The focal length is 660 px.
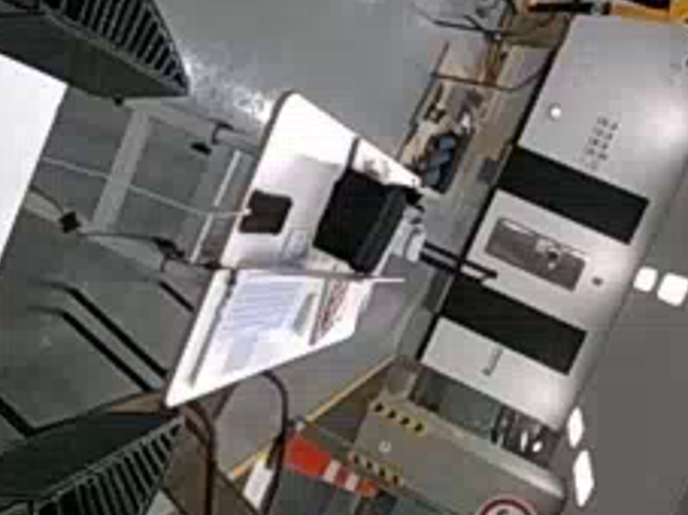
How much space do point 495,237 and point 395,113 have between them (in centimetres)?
541.2

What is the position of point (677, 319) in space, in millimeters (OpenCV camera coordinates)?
(3163, 592, 5902)

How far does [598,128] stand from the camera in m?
8.52

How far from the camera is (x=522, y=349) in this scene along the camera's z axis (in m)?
9.12

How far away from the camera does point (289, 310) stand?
5.119 feet

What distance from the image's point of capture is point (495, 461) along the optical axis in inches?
298.09

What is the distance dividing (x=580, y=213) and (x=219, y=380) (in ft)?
26.99

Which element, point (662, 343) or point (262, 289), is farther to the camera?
point (662, 343)

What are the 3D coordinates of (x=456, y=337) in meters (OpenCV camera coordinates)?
(1.636, 1.157, 9.347)

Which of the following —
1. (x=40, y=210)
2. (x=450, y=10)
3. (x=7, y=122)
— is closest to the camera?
(x=7, y=122)

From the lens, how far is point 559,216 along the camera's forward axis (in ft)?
28.87

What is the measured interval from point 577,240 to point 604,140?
55.33 inches

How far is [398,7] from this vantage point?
3384mm

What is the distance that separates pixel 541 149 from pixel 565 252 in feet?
4.80

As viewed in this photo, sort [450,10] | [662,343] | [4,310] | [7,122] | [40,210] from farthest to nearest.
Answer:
1. [662,343]
2. [450,10]
3. [4,310]
4. [40,210]
5. [7,122]

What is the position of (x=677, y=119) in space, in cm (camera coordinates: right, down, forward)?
(444.0, -184.1, 826.9)

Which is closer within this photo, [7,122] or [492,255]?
[7,122]

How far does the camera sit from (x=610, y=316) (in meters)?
8.73

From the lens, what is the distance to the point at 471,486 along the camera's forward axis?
7610 mm

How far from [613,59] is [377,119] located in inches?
235.02

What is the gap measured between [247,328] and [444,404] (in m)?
8.57

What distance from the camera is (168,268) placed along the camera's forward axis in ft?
4.18

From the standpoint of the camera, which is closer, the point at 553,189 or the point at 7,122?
the point at 7,122
